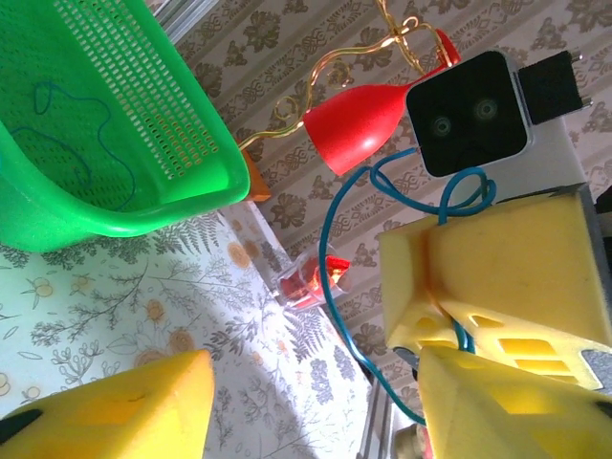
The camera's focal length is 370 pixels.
How much left-right adjustment before the fingers are lined up with the green basket at (141, 129)? Reply in plain English.
Measured sideways from the fingers, the position of the green basket at (141, 129) is 7.8 inches to the left.

The green basket at (141, 129) is how far from the camera? Reply in plain English.
Measured from the camera, the green basket at (141, 129) is 16.8 inches away.

